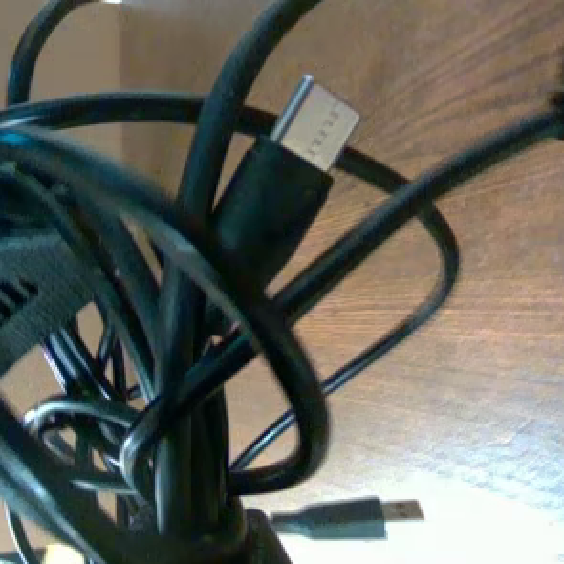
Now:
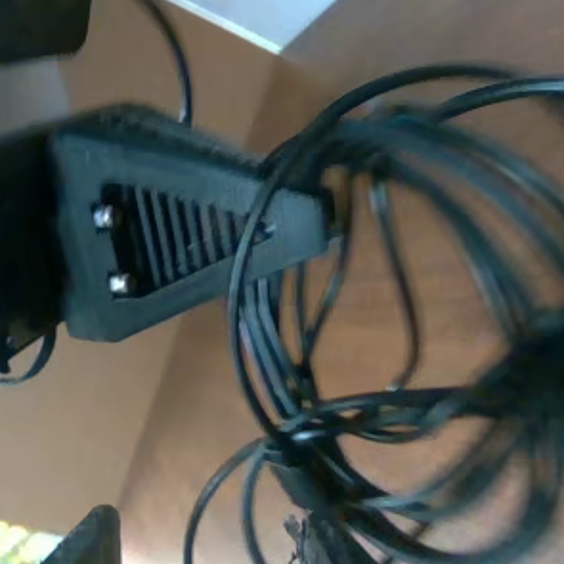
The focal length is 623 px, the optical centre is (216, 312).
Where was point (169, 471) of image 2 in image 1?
hidden
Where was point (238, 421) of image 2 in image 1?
hidden
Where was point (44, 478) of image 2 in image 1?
hidden
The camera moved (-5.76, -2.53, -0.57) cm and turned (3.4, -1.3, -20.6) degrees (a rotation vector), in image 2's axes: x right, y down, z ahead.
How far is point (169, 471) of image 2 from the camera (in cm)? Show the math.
In image 1: hidden, so can't triangulate
Estimated depth: about 75.9 cm
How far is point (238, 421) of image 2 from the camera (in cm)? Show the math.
In image 1: hidden, so can't triangulate
Estimated depth: about 61.4 cm
